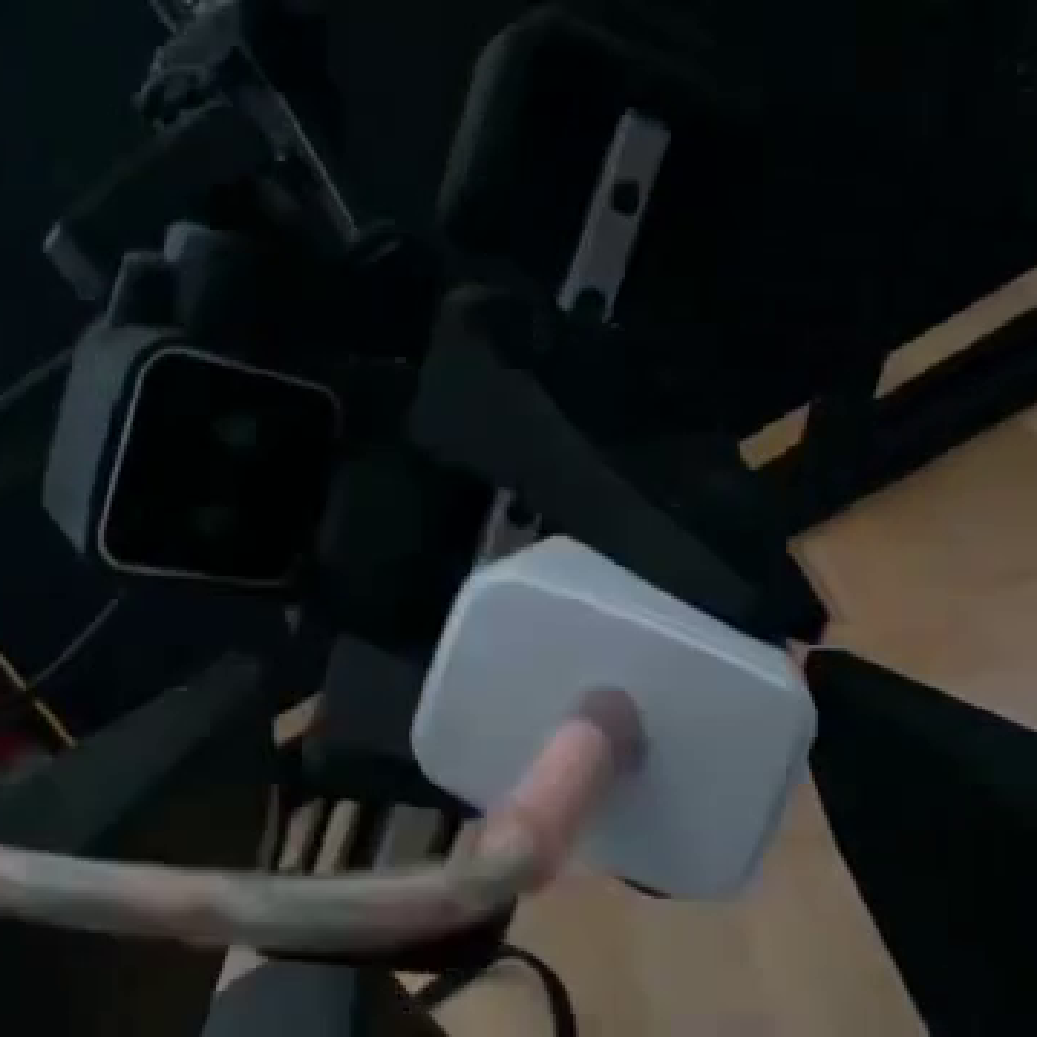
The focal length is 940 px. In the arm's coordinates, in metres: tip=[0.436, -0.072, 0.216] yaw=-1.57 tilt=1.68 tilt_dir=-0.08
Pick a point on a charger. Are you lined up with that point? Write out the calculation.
Charger: at (614, 724)
Spot straight below the gripper: (534, 690)
Offset right in the image ~ 0.006 m
Offset up in the image ~ -0.010 m
Image right, in the arm's axes = (cos(yaw), sin(yaw)) = (cos(-1.57), sin(-1.57)) = (0.001, -1.000)
Image up, in the arm's axes = (-sin(yaw), cos(yaw)) = (1.000, 0.001)
Move = offset right * image right + offset up * image up = 0.006 * (0.001, -1.000) + (-0.010) * (1.000, 0.001) = (-0.010, -0.006) m
Goal = tip + move = (0.436, -0.072) + (-0.010, -0.006) = (0.426, -0.078) m
Length of the move = sqrt((-0.010)**2 + (-0.006)**2) = 0.012 m
Lined up (within 0.02 m)? 0.012 < 0.02, so yes
